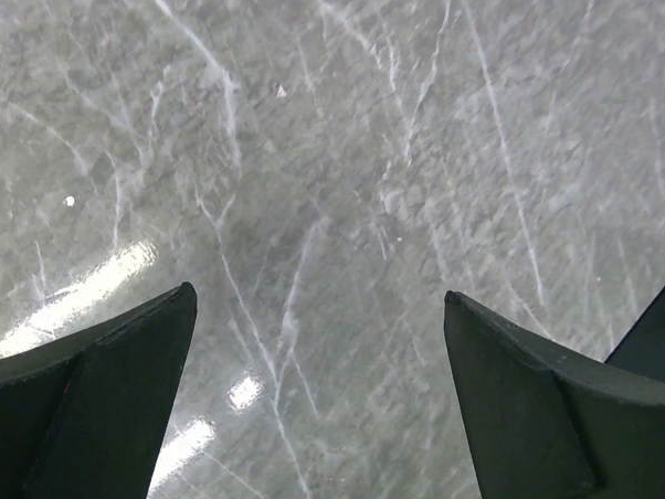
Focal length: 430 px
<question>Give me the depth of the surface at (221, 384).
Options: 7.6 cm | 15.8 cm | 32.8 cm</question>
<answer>32.8 cm</answer>
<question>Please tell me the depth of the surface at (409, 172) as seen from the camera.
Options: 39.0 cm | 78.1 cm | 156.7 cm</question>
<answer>39.0 cm</answer>
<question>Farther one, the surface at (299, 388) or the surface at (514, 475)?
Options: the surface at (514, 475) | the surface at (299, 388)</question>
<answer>the surface at (299, 388)</answer>
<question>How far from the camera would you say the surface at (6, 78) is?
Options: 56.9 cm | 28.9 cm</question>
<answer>28.9 cm</answer>
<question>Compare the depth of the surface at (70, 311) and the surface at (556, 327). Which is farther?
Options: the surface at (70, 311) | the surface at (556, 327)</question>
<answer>the surface at (556, 327)</answer>
